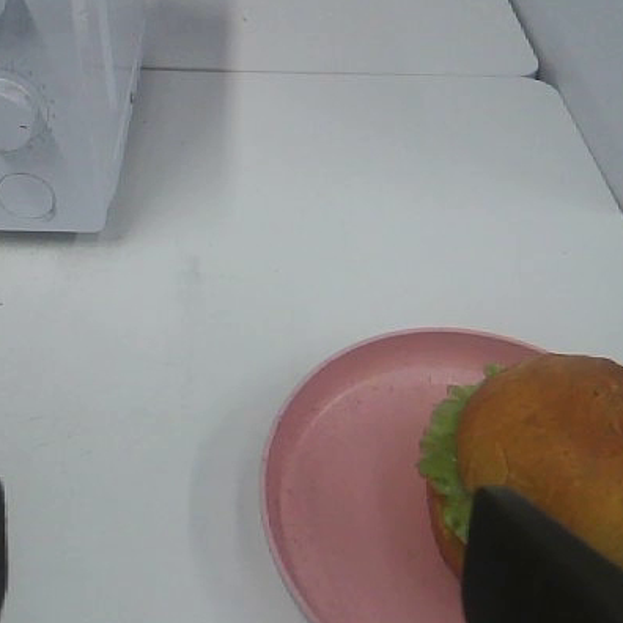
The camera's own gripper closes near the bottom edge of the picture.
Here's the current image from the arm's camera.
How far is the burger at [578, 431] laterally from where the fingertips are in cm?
13.0 right
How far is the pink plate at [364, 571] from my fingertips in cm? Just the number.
26.5
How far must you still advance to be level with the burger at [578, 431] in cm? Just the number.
18.0
